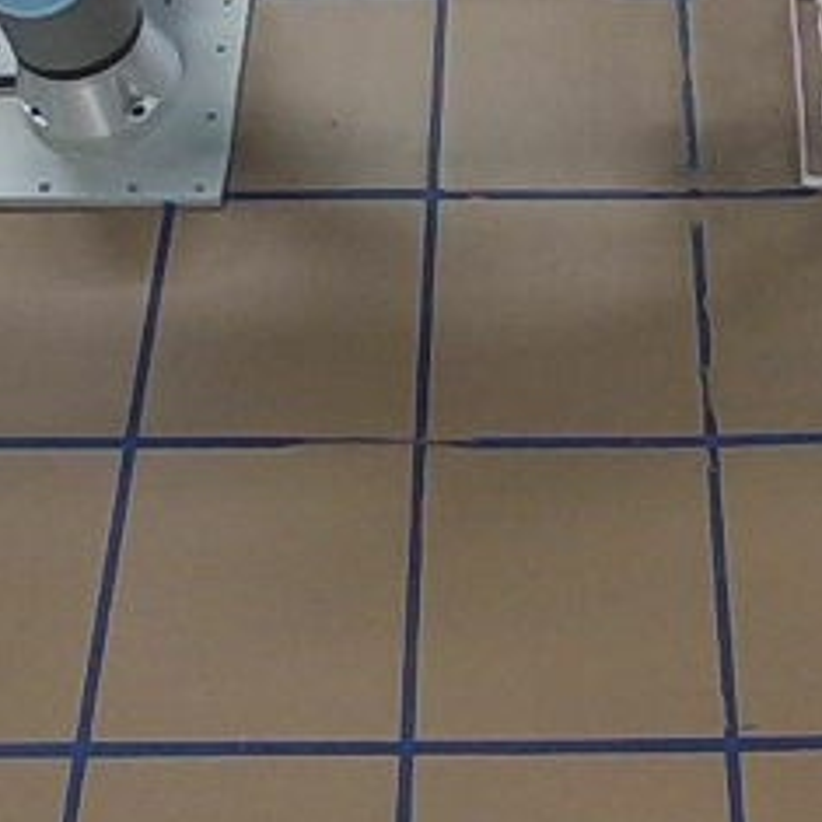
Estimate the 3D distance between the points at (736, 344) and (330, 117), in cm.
43.9
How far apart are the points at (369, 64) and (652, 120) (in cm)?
28.2
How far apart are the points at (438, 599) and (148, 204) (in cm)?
45.8
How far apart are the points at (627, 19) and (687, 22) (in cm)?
5.9
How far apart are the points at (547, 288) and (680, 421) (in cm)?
16.8
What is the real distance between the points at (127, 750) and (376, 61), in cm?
65.0
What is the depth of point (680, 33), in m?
1.269
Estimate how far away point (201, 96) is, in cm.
121.8
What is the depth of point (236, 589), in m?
1.002
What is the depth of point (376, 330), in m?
1.113
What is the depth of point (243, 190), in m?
1.185
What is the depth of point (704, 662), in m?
0.972
